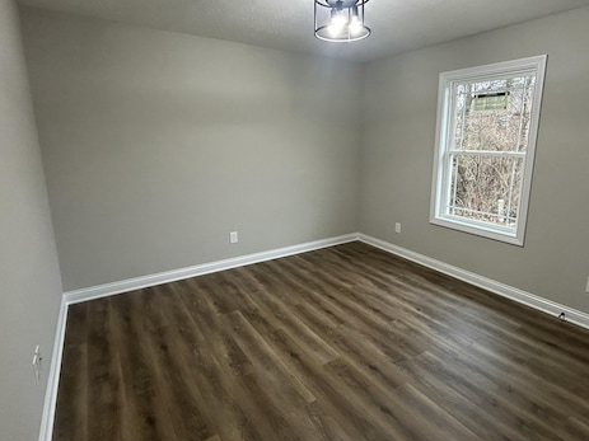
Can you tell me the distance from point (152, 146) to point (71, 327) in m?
1.66

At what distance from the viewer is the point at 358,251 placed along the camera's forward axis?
446cm

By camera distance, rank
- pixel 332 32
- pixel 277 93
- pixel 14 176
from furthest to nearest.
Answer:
pixel 277 93
pixel 332 32
pixel 14 176

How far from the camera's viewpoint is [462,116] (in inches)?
132

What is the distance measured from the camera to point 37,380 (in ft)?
6.03

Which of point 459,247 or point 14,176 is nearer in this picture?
point 14,176

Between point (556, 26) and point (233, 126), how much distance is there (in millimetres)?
3050

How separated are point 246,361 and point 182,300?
1144mm

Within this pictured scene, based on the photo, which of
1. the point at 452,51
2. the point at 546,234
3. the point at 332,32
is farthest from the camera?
the point at 452,51

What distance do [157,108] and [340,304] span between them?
99.0 inches

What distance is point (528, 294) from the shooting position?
2.89 m

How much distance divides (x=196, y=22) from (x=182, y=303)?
2487 mm

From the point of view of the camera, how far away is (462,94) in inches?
130

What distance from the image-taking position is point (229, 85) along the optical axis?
3566mm

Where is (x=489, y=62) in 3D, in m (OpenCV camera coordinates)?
(1.83, -1.48, 2.91)

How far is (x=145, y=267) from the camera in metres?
3.55

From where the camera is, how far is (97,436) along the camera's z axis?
1.86 metres

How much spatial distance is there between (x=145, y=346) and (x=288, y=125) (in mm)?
2698

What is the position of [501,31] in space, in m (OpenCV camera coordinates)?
(1.86, -1.70, 2.76)

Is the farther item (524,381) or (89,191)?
(89,191)

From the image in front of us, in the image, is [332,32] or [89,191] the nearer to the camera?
[332,32]

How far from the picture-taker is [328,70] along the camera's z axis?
13.6 feet

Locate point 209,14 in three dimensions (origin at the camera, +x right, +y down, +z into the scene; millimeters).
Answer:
(-682, -1689, 2725)
